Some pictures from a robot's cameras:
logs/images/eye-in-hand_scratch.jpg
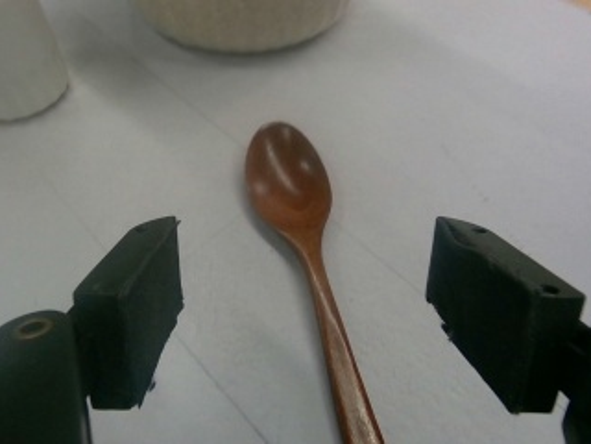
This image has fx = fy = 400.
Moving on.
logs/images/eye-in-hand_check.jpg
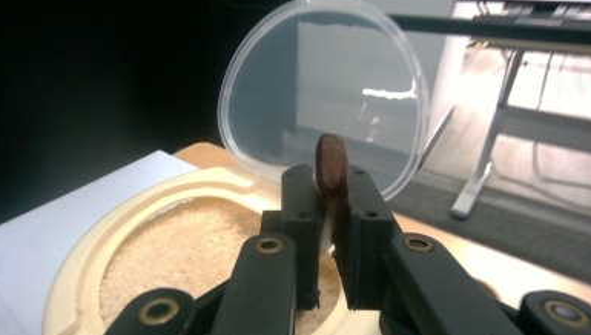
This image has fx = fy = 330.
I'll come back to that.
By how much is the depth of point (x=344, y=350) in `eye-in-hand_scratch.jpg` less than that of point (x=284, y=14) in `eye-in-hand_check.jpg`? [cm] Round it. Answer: 7 centimeters
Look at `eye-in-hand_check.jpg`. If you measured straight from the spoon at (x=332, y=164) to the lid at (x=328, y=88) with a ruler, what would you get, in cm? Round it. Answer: around 15 centimeters
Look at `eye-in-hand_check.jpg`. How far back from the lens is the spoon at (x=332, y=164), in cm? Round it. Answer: around 9 centimeters
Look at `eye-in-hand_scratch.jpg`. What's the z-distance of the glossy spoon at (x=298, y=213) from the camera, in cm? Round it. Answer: around 19 centimeters
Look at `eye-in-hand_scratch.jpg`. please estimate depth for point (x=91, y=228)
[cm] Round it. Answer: around 19 centimeters
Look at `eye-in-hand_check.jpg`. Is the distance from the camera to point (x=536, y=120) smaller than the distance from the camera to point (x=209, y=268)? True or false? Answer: false
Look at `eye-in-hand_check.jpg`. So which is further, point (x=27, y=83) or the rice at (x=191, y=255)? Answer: point (x=27, y=83)
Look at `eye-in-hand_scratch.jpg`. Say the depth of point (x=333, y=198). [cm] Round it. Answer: around 21 centimeters
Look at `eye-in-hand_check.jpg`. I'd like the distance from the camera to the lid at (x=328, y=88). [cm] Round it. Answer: around 22 centimeters
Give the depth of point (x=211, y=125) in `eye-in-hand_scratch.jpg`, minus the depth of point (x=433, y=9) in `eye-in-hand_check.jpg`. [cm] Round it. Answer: -108 centimeters
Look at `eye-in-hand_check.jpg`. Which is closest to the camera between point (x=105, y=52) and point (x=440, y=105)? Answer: point (x=105, y=52)
